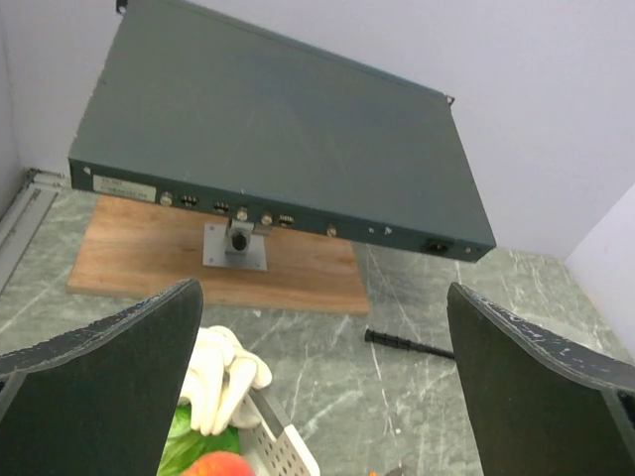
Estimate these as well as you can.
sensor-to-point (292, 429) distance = 0.441 metres
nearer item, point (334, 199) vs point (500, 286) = point (334, 199)
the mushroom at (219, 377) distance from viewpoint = 0.403 metres
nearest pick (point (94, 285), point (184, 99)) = point (184, 99)
